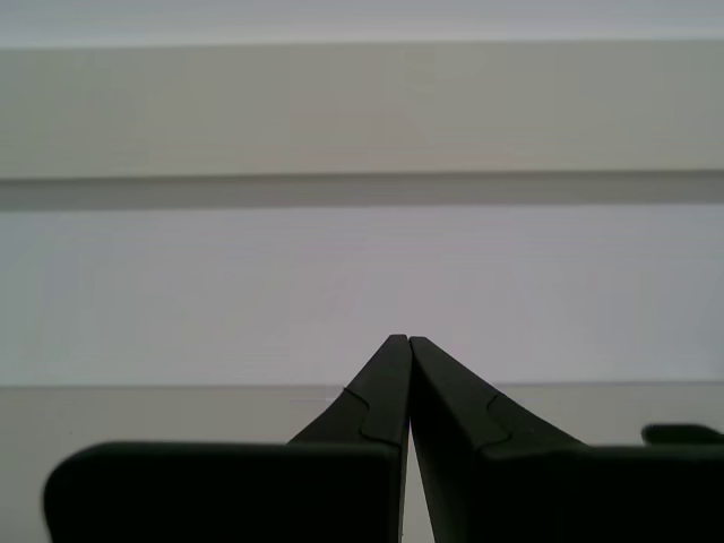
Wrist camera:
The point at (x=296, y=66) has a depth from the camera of 15.8 inches.
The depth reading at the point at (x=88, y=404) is 21.5 inches.
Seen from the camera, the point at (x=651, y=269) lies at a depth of 19.8 inches.
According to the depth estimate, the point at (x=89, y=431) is 19.9 inches from the camera.
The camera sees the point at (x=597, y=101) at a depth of 16.1 inches.
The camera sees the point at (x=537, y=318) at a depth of 21.2 inches.
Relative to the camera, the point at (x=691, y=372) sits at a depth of 22.1 inches.
